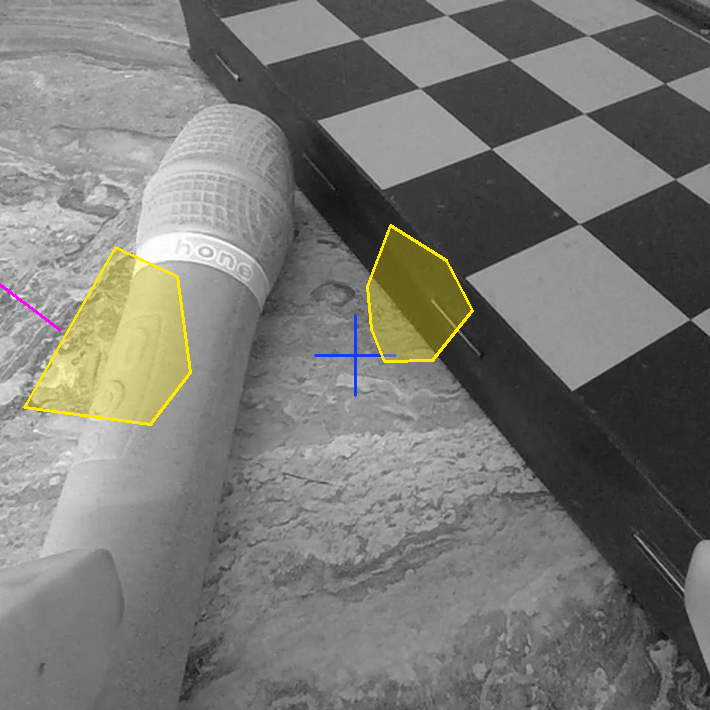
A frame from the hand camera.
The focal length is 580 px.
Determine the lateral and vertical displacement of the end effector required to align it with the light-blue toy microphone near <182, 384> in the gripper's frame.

About 5.0 centimetres left and 1.0 centimetres up.

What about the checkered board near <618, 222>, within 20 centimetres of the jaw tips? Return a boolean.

true

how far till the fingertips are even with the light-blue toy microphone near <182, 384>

It's 4.7 centimetres.

